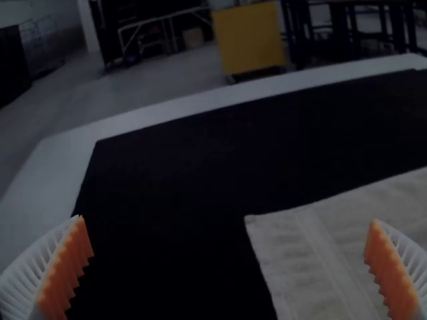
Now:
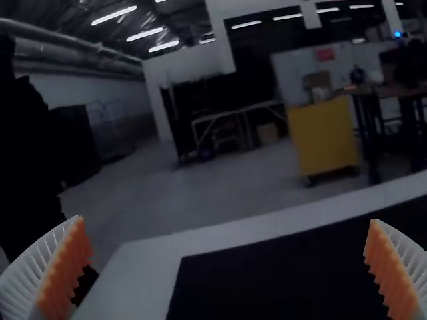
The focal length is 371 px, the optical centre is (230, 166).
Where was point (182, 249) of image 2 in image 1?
[97, 135]
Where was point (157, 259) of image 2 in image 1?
[73, 146]
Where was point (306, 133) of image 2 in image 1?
[231, 34]
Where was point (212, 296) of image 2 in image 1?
[124, 173]
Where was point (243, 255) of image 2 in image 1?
[157, 132]
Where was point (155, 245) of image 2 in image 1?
[73, 134]
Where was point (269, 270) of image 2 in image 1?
[183, 144]
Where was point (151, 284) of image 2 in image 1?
[66, 170]
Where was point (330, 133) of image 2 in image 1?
[256, 35]
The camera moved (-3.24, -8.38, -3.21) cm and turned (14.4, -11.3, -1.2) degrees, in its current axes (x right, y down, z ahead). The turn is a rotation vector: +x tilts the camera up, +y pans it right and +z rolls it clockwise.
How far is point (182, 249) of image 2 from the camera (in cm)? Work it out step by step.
Same point in image 1: (97, 135)
Lens distortion: too large to triangulate
Estimated depth ≈ 103.6 cm
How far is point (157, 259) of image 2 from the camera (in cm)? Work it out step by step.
Same point in image 1: (73, 146)
Lens distortion: too large to triangulate
Estimated depth ≈ 100.1 cm
